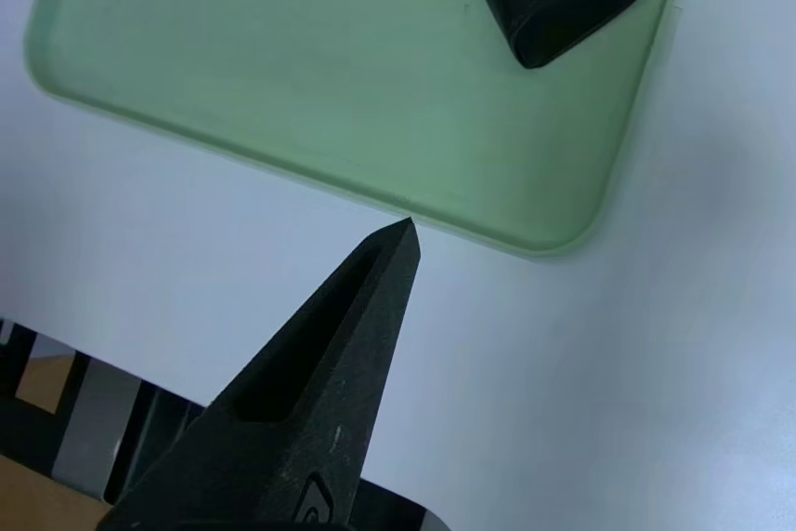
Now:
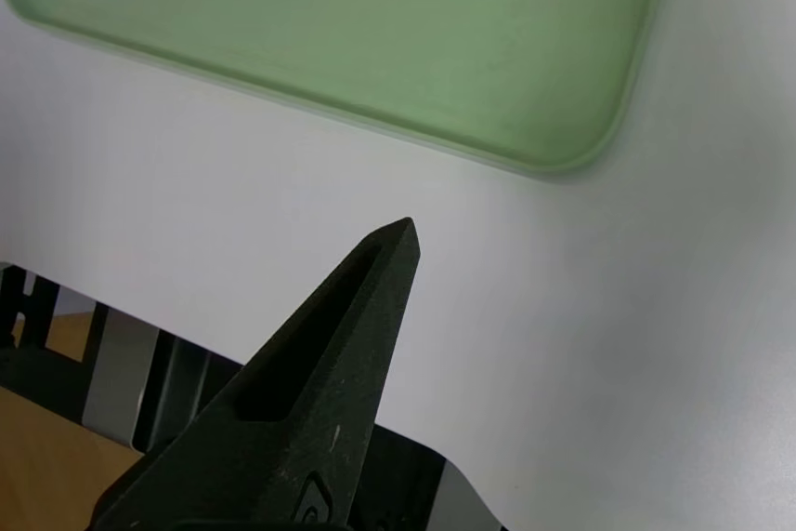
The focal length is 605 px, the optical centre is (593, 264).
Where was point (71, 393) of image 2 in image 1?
[43, 446]
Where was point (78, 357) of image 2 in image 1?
[52, 409]
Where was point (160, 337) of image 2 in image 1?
[141, 387]
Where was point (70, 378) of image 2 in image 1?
[42, 429]
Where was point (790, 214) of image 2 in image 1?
[752, 297]
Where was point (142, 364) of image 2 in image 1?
[120, 415]
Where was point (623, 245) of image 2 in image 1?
[604, 320]
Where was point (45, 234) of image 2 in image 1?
[43, 293]
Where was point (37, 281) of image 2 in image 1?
[14, 329]
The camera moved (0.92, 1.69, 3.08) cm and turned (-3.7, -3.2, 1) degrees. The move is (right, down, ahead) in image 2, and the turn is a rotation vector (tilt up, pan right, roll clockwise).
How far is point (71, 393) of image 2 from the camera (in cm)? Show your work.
Match in image 1: (43, 446)
Lens distortion: small
With the camera's turn undone = (43, 446) rotated by (3.7, 3.2, -1) degrees = (113, 405)
Disparity in x = 113 - 71 = 42 px
Pixels from centre = 113 - 593 = -480 px
Depth = (focal length × move right - pixels from centre × move ahead) / disparity = (605 × 0.92 - (-480) × 3.08) / 42 = (556.6 - (-1478.4)) / 42 = 2035 / 42 = 48.5 cm
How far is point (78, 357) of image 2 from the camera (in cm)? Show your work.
Match in image 1: (52, 409)
Lens distortion: small
With the camera's turn undone = (52, 409) rotated by (3.7, 3.2, -1) degrees = (119, 371)
Disparity in x = 119 - 78 = 41 px
Pixels from centre = 119 - 593 = -474 px
Depth = (focal length × move right - pixels from centre × move ahead) / disparity = (605 × 0.92 - (-474) × 3.08) / 41 = (556.6 - (-1459.92)) / 41 = 2016.52 / 41 = 49.2 cm
